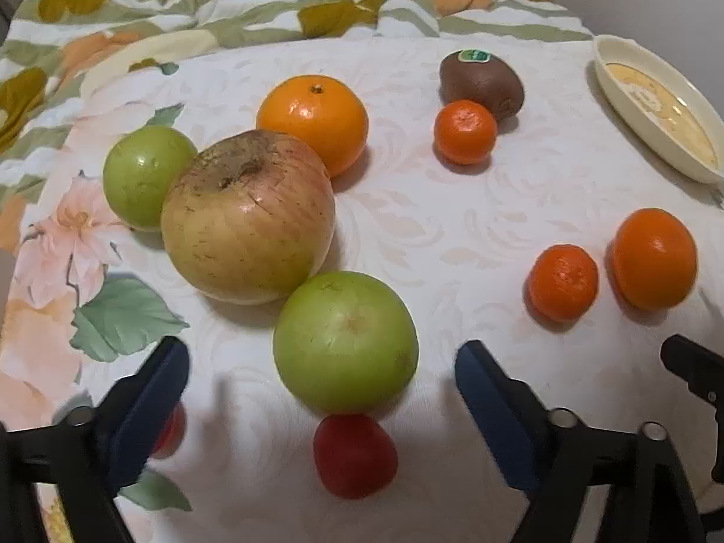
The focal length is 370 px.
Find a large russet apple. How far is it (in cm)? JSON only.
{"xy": [248, 216], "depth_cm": 11.7}
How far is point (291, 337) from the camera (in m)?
0.11
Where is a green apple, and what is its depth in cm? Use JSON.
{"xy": [345, 341], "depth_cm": 10.6}
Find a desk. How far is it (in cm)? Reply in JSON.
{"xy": [445, 236], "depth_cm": 17.7}
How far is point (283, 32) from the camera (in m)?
0.60
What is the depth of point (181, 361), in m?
0.10
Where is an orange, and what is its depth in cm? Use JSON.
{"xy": [313, 121], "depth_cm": 16.5}
